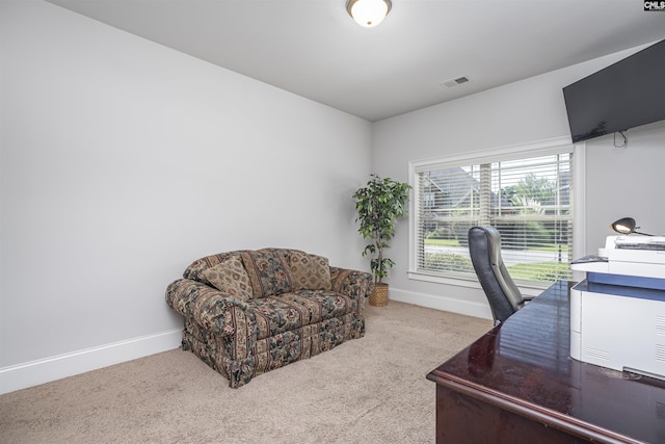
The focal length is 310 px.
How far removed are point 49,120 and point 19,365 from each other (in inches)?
69.7

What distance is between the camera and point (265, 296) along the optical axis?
298 cm

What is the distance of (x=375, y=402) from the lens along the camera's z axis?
200 centimetres

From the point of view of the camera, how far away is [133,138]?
270 cm

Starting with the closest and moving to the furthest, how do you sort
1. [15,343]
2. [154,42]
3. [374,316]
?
[15,343], [154,42], [374,316]

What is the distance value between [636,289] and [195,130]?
10.8ft

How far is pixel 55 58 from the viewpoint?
2.34m

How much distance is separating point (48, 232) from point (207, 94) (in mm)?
1813

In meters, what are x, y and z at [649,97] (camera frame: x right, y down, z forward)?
(2.43, -0.95, 2.38)

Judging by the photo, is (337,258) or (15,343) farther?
(337,258)

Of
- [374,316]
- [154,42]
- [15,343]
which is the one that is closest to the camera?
[15,343]

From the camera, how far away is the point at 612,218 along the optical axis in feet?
9.73

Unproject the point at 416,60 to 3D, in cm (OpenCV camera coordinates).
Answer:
(83, -159, 308)

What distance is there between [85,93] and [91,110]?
13 centimetres

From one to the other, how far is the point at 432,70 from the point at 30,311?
405 cm

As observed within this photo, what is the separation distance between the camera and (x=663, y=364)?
2.64 feet

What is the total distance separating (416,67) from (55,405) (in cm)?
400

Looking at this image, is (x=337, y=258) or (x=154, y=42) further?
(x=337, y=258)

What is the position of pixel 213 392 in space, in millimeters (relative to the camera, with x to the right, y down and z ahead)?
(-808, 1158, 2117)

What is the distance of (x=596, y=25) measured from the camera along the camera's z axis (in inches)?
98.5

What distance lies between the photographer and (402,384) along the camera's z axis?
223 cm

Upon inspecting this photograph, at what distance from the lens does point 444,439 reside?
0.80 metres

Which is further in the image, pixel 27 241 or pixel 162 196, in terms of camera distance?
pixel 162 196
